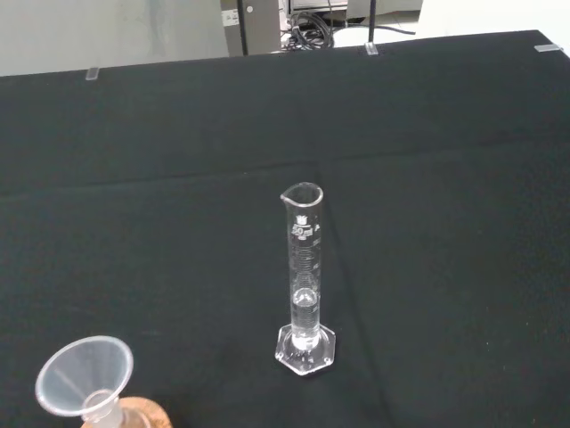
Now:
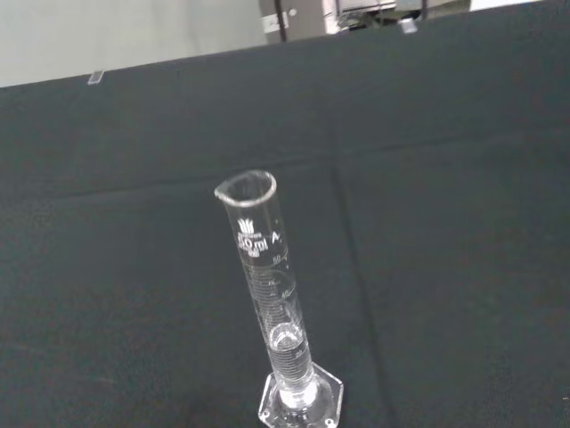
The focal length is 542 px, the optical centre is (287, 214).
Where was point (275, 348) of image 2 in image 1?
[298, 304]
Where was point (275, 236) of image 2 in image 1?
[317, 227]
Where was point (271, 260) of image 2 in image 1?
[312, 243]
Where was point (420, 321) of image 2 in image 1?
[388, 291]
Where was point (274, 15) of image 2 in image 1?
[232, 10]
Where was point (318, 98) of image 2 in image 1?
[297, 110]
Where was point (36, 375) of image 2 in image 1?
[92, 330]
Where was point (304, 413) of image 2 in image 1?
[309, 353]
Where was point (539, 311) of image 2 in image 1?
[471, 285]
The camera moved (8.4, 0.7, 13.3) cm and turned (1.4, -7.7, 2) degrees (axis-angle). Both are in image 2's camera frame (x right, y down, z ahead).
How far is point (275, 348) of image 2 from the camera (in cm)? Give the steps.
Match in image 1: (298, 304)
Lens distortion: small
With the camera's turn undone = (298, 304) rotated by (-1.4, 7.7, -2) degrees = (375, 317)
Parallax in x = 375 - 275 = 100 px
Pixels from centre = 375 - 287 = 88 px
Depth = (focal length * move right - pixels from centre * move ahead) / parallax = (542 * 8.4 - 88 * 13.3) / 100 = (4552.8 - 1170.4) / 100 = 3382.4 / 100 = 33.8 cm
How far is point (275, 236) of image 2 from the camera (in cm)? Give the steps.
Match in image 1: (317, 227)
Lens distortion: small
With the camera's turn undone = (317, 227) rotated by (-1.4, 7.7, -2) degrees = (392, 238)
Parallax in x = 392 - 275 = 117 px
Pixels from centre = 392 - 287 = 105 px
Depth = (focal length * move right - pixels from centre * move ahead) / parallax = (542 * 8.4 - 105 * 13.3) / 117 = (4552.8 - 1396.5) / 117 = 3156.3 / 117 = 27.0 cm
